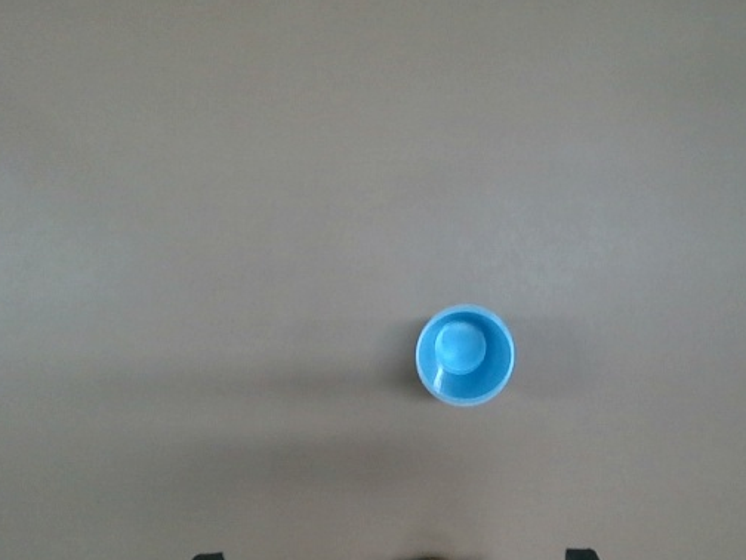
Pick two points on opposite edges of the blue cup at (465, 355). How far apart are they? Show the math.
True size: about 9.4 cm
Edges: (416, 355), (514, 355)
Size in pixels = 514 - 416 = 98 px
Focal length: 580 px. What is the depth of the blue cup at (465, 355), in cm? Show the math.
Depth = focal length * true size / size in pixels = 580 * 9.4 / 98 = 55.6 cm
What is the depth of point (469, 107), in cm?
55.9
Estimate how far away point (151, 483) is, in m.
0.602
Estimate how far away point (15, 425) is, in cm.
59.9
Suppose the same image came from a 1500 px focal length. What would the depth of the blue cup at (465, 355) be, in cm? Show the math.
Depth = focal length * true size / size in pixels = 1500 * 9.4 / 98 = 143.9 cm
